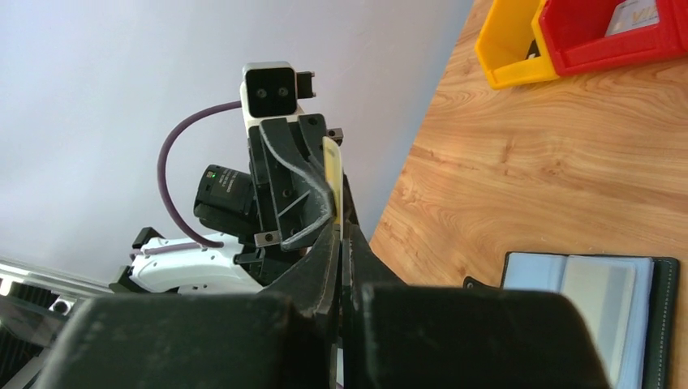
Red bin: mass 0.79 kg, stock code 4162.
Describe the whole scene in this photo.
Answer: Dark gripper fingers reach up from the bottom of the view, with a thin tan object at their tips and another black and white robot arm close by. To the right is a wood-grain surface with a yellow bin and a red bin at the top and an open dark holder with a pale blue inside near the bottom. A plain, light-coloured surface fills much of the left side.
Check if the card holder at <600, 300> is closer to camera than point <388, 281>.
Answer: no
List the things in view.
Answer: There are dark gripper fingers, another robot arm with a purple cable, a thin tan object, a yellow bin, a red bin and an open dark holder with a pale blue inside on a wood-grain surface.
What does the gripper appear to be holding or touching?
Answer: A thin, flat yellowish-tan object
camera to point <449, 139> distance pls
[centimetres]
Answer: 62.5 centimetres
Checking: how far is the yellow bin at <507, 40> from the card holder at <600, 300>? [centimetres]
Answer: 35.9 centimetres
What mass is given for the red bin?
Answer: 0.79 kg
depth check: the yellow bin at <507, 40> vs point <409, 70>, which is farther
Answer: point <409, 70>
